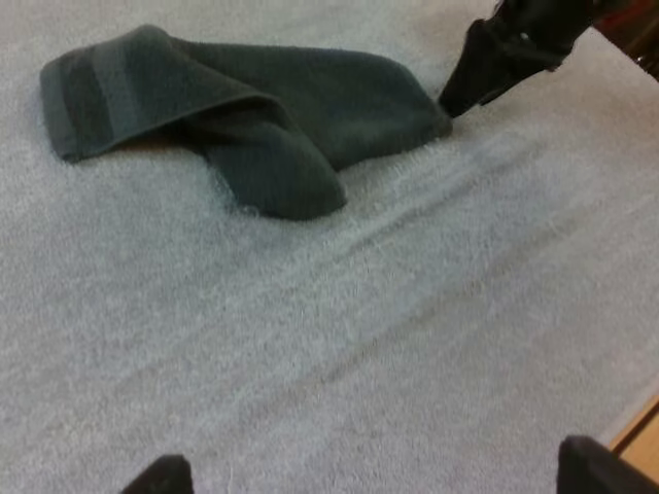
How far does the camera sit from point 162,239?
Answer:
About 16.2 in
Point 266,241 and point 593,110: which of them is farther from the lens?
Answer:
Point 593,110
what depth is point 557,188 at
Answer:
About 20.3 in
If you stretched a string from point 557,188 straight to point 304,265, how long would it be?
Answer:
About 9.0 in
